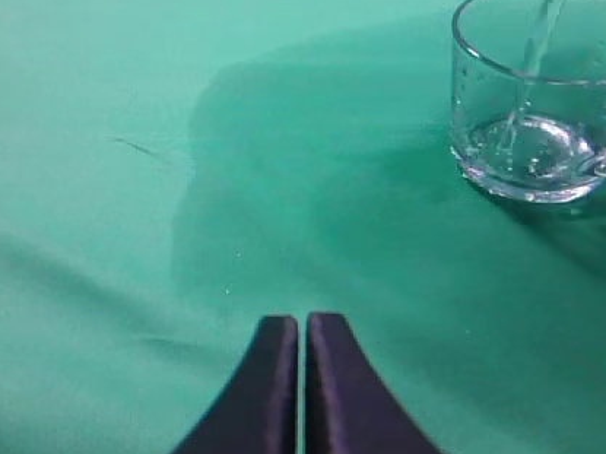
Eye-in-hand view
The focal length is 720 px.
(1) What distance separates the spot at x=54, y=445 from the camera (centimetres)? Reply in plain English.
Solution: The camera sees the spot at x=54, y=445 at a depth of 24.8cm.
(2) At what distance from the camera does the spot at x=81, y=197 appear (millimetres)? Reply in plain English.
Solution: Looking through the camera, the spot at x=81, y=197 is about 340mm away.
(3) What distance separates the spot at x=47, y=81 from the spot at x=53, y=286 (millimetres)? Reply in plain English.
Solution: The actual distance between the spot at x=47, y=81 and the spot at x=53, y=286 is close to 162mm.
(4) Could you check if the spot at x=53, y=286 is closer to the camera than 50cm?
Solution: yes
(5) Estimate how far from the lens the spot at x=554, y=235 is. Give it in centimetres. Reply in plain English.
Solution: The estimated depth of the spot at x=554, y=235 from the camera is 31.4cm.
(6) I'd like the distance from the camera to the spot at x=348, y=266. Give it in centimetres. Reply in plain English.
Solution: In camera coordinates, the spot at x=348, y=266 has a depth of 30.5cm.
